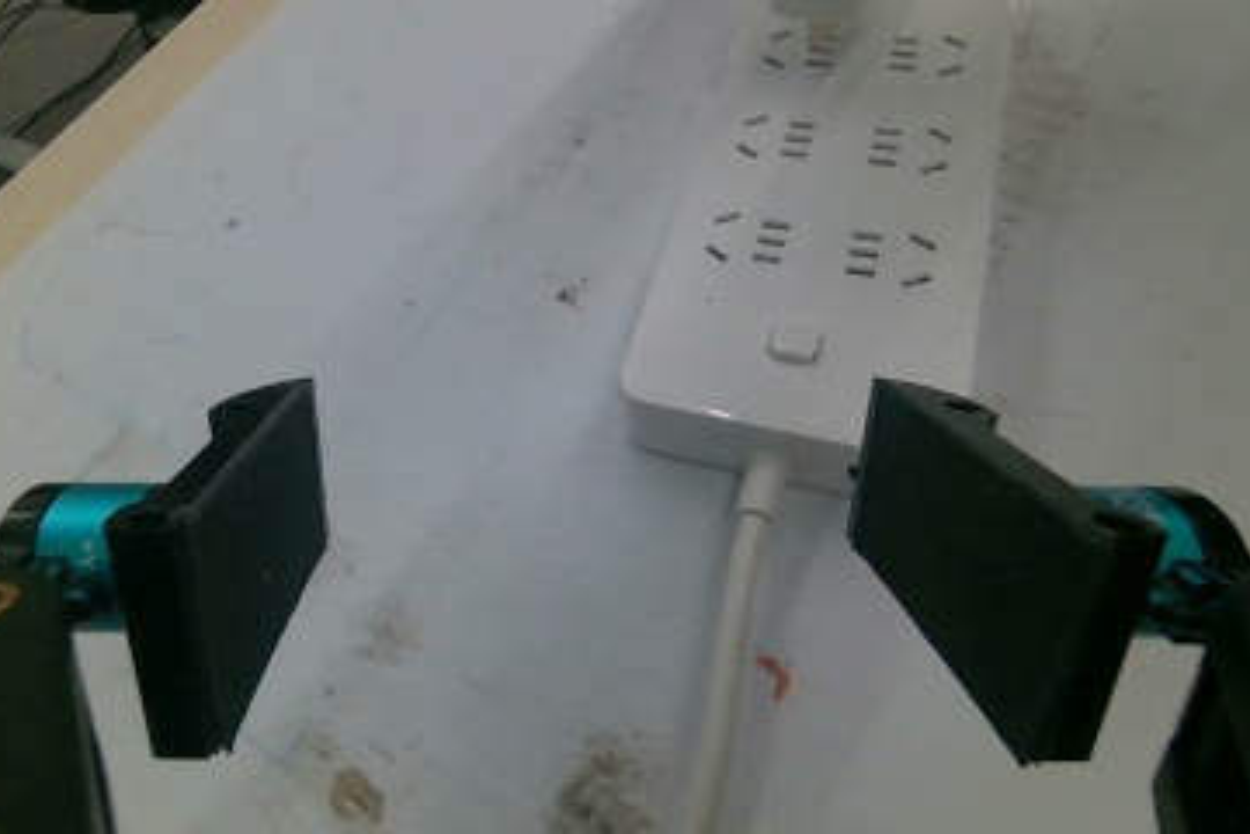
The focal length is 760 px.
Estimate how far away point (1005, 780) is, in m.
0.170
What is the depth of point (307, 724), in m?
0.210
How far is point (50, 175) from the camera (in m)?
0.386
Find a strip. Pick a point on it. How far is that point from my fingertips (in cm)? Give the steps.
Where the fingertips would meet: at (588, 430), depth: about 11.2 cm
Strip: at (828, 224), depth: about 21.8 cm
Forward = object depth - fingertip depth = 21.8 - 11.2 = 10.6 cm
Right of the fingertips: about 7.9 cm
Down from the fingertips: about -5.8 cm
Total distance = sqrt(forward^2 + right^2 + down^2) = sqrt(10.6^2 + 7.9^2 + (-5.8)^2) = 14.4 cm
